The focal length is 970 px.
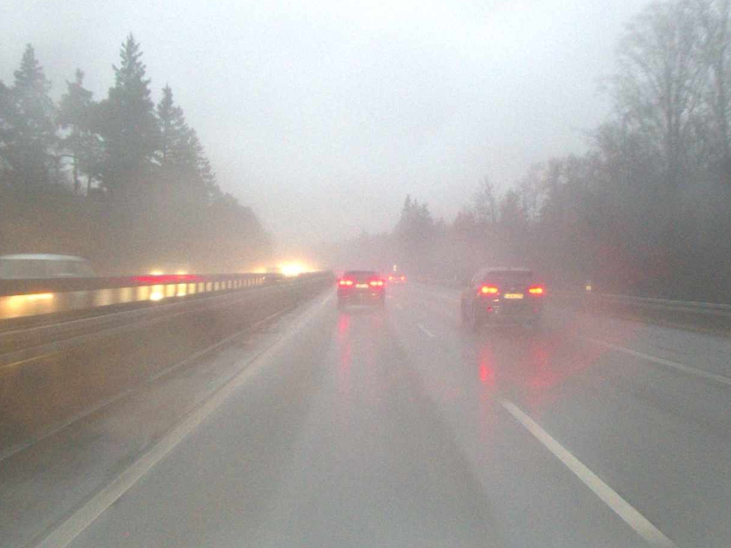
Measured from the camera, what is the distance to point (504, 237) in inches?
960

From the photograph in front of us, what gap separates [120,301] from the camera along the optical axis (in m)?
15.7

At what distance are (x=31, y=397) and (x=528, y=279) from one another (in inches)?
671

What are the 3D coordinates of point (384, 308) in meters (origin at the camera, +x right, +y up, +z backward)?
(0.72, -1.24, -36.51)

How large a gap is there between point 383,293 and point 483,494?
97.6 ft

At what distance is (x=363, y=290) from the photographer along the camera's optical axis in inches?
1437

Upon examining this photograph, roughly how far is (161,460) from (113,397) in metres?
3.17

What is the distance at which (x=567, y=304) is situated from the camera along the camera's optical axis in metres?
24.4

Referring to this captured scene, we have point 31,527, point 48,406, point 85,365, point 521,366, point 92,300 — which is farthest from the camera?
point 521,366

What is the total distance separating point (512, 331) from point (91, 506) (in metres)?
18.8

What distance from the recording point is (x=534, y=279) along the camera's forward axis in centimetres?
2435

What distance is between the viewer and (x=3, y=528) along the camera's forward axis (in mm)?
5763

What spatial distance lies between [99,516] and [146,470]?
148cm

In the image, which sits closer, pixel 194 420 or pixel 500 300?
pixel 194 420

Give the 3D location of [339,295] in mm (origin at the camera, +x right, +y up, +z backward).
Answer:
(-969, -767, -36524)

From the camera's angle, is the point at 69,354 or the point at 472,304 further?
the point at 472,304

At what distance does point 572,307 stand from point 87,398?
53.2ft

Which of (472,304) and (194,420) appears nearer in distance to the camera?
(194,420)

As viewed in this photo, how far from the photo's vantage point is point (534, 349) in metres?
24.4

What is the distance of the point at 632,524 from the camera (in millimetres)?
6151

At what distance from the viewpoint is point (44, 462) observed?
305 inches

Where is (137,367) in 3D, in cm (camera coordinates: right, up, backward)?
(-278, -109, -1191)

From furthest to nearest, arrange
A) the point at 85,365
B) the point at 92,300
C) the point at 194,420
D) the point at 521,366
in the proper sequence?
the point at 521,366 → the point at 92,300 → the point at 85,365 → the point at 194,420
